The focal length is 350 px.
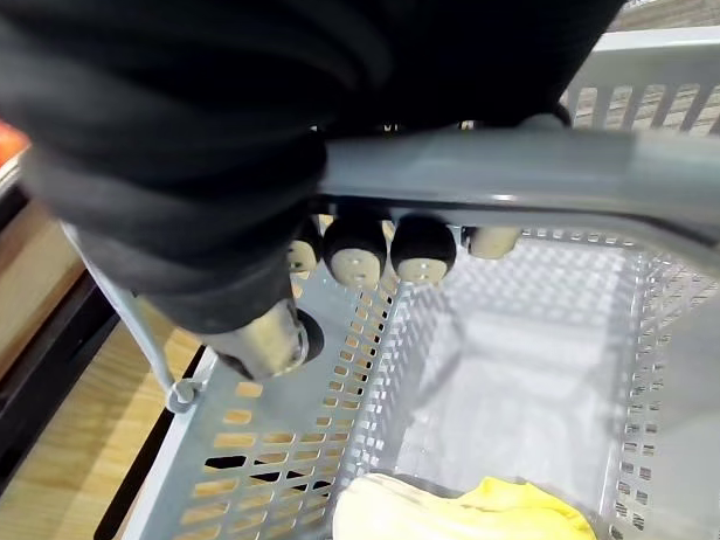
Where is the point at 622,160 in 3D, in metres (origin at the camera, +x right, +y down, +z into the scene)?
(0.042, -0.017, 0.057)

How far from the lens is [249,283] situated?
0.068 metres

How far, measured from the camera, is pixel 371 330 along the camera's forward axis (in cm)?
33.5

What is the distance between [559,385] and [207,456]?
0.272m

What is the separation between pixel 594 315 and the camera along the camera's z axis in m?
0.305

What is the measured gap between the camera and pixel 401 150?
68 mm

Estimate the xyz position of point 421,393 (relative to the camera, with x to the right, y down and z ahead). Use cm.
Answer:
(5.8, 11.6, 32.7)

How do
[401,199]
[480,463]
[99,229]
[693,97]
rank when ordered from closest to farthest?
[99,229], [401,199], [693,97], [480,463]

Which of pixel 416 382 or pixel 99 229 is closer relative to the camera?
pixel 99 229

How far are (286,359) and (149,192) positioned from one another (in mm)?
61

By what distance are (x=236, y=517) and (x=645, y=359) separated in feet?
1.002

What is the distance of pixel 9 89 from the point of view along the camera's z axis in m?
0.039

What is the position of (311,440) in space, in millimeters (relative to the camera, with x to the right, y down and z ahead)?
(-37, 130, 263)

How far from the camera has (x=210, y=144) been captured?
4.7 centimetres

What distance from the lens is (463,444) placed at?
11.70 inches

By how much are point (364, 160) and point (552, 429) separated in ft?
0.987

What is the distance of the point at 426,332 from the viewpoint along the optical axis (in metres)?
0.353

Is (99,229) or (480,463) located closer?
(99,229)

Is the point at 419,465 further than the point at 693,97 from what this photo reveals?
Yes

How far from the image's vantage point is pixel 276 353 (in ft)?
0.298

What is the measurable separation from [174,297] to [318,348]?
7.3 cm

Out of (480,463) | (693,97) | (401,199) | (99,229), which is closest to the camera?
(99,229)
